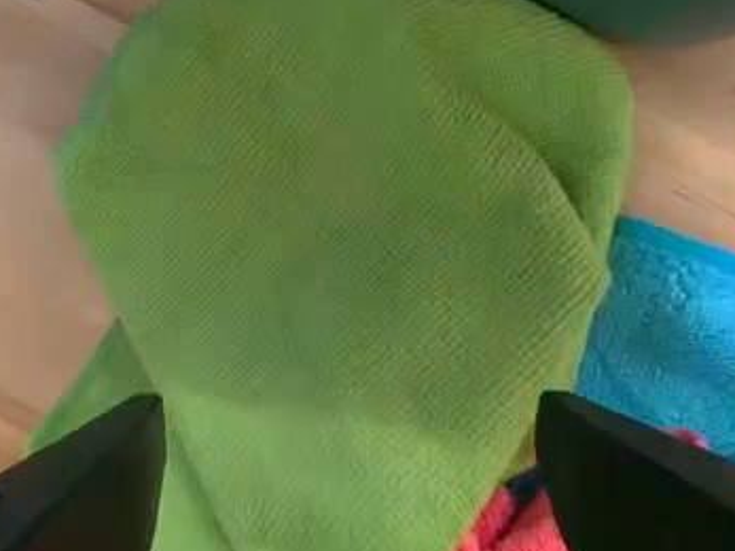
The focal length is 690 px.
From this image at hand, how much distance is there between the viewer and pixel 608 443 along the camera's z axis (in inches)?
3.47

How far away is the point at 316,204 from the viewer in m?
0.176

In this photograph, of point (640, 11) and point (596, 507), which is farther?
point (640, 11)

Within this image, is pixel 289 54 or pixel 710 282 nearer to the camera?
pixel 289 54

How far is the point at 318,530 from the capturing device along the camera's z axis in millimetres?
163

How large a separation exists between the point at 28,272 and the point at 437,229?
133mm

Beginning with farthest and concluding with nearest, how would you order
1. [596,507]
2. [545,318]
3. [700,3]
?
[545,318] > [700,3] > [596,507]

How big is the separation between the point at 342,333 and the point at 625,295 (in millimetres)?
85

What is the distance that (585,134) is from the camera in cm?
18.4

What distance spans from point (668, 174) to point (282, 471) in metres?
0.137

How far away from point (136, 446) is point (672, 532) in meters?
0.064

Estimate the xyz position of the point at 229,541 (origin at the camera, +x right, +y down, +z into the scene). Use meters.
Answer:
(-0.035, 0.067, 0.168)

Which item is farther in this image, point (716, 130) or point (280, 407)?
point (716, 130)

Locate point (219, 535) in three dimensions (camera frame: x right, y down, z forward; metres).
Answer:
(-0.039, 0.068, 0.173)

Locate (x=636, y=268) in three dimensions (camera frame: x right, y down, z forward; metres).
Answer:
(0.074, -0.002, 0.200)

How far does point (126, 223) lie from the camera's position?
181mm

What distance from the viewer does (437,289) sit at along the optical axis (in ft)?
0.552

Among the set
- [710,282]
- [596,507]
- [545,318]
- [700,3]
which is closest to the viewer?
[596,507]

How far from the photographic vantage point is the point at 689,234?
0.678ft

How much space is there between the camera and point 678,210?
8.14 inches

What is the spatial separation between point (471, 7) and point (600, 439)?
12.9cm

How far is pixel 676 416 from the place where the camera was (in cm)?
19.8
